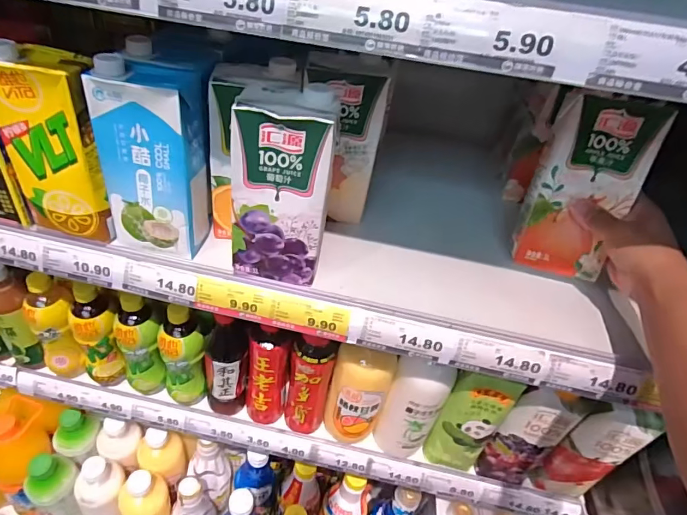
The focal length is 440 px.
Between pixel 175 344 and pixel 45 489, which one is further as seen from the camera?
pixel 45 489

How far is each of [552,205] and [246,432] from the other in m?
0.54

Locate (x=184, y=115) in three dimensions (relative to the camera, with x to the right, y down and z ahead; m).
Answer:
(-0.148, -0.131, 0.393)

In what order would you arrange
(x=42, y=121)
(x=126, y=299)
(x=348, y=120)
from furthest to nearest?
(x=126, y=299) > (x=348, y=120) > (x=42, y=121)

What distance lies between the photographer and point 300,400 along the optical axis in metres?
0.63

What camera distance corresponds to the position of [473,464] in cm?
67.6

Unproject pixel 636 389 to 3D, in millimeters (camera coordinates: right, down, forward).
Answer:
(296, 135, 476)

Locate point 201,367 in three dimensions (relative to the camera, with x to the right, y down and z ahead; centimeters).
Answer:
(-22.1, 16.9, 65.6)

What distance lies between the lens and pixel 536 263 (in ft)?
1.79

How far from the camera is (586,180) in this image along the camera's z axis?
511mm

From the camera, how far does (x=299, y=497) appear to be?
794 mm

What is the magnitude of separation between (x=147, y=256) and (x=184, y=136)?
158 millimetres

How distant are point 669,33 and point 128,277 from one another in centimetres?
51.3

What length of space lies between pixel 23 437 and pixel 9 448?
1.59 inches

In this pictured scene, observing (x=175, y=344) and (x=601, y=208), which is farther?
(x=175, y=344)

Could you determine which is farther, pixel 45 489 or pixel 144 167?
pixel 45 489

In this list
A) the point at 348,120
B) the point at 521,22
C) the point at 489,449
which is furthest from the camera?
the point at 489,449

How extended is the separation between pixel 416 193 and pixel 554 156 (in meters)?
0.21

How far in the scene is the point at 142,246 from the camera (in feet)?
1.57

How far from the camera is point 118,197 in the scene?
446mm

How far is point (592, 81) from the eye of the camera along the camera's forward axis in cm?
29.9

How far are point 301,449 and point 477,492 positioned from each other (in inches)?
10.81

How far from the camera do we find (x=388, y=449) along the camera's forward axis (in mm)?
697
